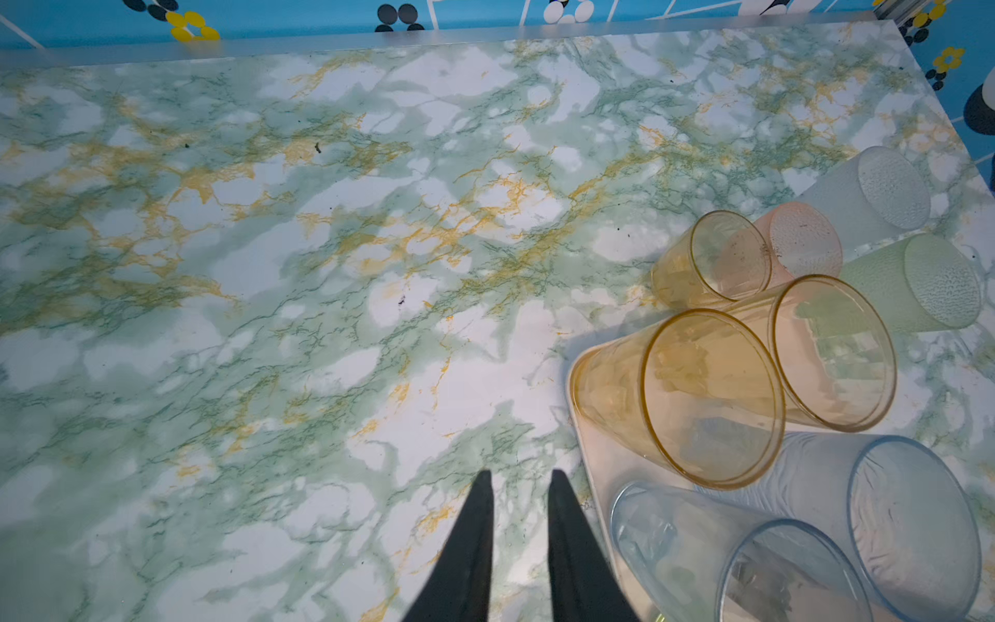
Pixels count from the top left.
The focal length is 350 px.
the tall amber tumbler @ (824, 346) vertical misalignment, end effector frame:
Down 55 mm.
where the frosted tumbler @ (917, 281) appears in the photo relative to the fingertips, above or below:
Above.
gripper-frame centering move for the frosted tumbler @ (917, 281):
Right 325 mm; down 35 mm.
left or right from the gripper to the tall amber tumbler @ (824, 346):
Right.
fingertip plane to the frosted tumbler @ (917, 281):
188 mm.
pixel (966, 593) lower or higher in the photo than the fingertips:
Lower.
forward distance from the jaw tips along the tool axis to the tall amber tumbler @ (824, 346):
134 mm.
